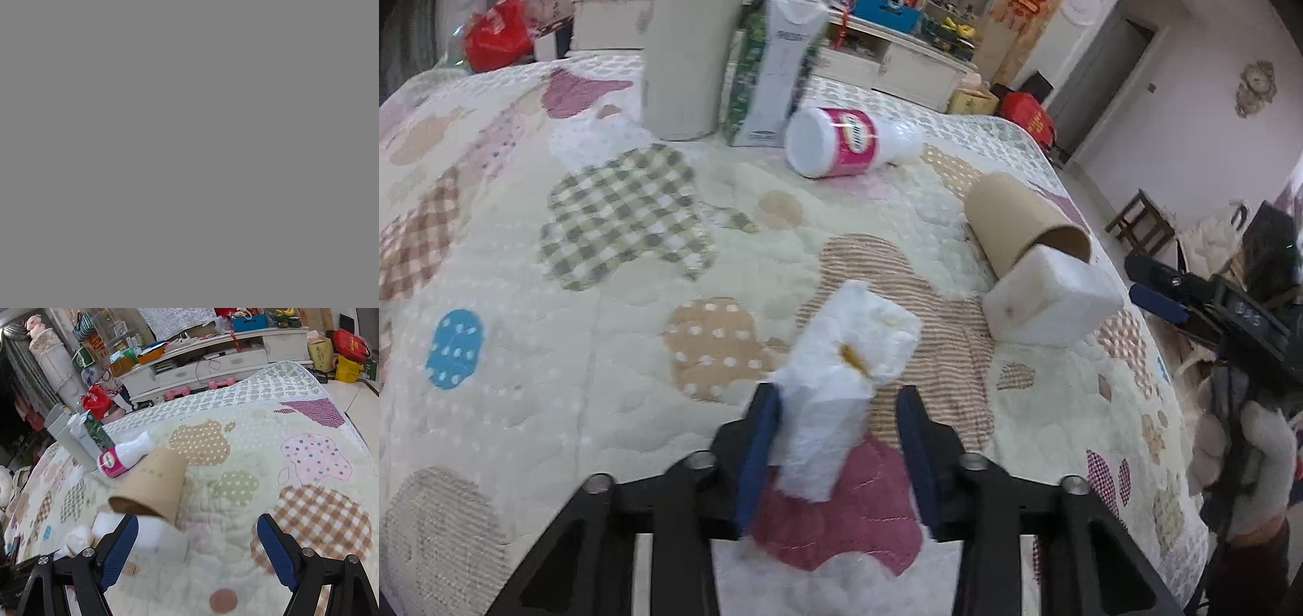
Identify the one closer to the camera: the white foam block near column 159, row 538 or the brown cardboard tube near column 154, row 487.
the white foam block
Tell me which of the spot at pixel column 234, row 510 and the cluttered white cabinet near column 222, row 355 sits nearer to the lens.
the spot at pixel column 234, row 510
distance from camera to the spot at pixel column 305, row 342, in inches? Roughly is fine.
approx. 38 inches
